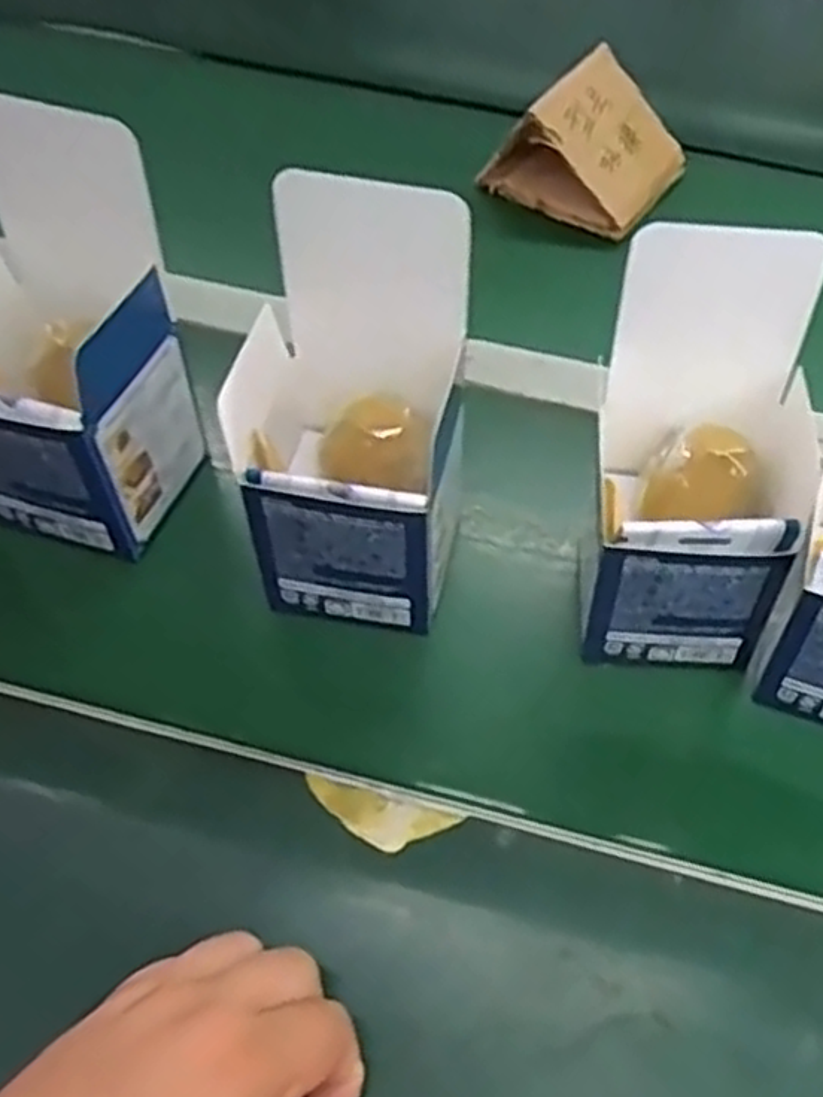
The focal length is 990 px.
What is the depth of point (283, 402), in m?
0.395
